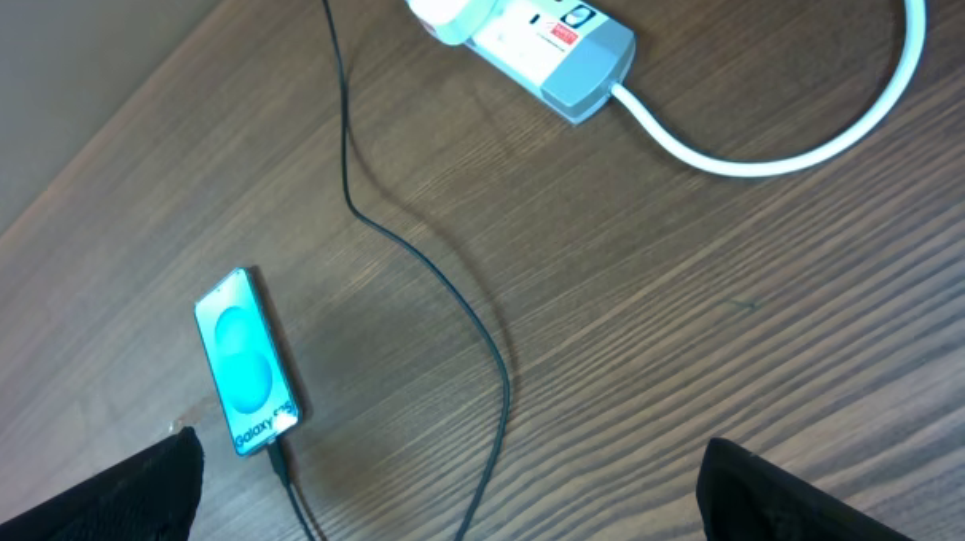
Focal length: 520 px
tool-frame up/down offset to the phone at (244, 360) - 0.168 meters down
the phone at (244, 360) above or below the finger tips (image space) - above
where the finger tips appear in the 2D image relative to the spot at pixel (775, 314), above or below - below
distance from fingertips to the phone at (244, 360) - 0.367 meters
